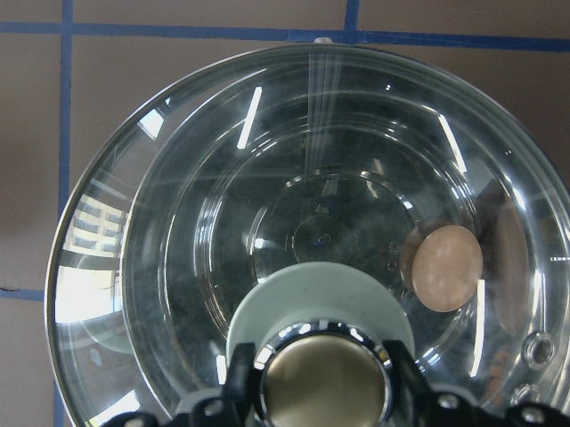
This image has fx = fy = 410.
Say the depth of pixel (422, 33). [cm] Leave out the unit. 32.9
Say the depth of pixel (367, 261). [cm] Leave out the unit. 28.6
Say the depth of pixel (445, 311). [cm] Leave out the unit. 25.4
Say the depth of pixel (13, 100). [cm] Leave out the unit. 36.2
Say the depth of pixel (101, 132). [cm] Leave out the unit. 35.7
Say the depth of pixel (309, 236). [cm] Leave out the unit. 28.5
